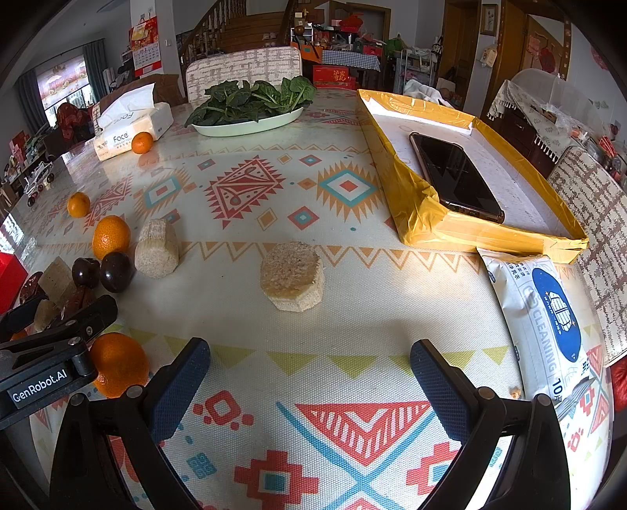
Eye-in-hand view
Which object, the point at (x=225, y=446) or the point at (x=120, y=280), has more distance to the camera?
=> The point at (x=120, y=280)
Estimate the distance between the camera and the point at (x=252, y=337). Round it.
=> 12 cm
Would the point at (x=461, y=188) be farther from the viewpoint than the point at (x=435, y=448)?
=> Yes
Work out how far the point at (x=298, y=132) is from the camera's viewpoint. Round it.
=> 27 cm
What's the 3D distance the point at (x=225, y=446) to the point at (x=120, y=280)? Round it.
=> 12 cm
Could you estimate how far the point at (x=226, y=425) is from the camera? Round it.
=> 9 cm
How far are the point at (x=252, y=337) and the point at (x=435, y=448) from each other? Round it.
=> 11 cm
